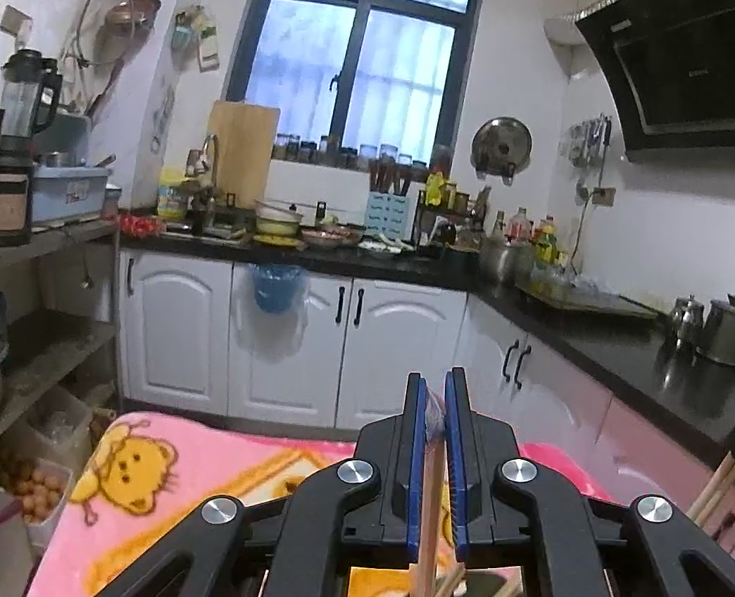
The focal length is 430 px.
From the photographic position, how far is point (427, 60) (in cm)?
193.2

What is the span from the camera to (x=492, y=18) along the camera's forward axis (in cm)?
178.3

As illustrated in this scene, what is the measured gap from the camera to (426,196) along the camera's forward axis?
1873mm

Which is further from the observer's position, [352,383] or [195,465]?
[352,383]

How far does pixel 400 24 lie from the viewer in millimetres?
1871

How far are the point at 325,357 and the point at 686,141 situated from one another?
1.408 meters

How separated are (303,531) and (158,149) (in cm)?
200.2

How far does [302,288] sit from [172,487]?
945mm

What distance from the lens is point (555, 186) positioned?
1926mm

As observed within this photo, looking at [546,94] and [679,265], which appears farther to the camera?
[546,94]

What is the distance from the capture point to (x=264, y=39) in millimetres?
1841

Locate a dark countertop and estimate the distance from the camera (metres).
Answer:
(626, 359), 0.781 metres

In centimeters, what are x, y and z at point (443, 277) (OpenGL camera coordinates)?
(26.4, 7.2, -148.9)

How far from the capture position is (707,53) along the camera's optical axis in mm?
766

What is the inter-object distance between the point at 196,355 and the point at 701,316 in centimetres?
158.9

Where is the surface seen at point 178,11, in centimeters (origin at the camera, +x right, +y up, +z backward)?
(-84.3, 117.2, -140.3)

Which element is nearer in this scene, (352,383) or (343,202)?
(352,383)

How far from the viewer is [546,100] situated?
6.168 ft
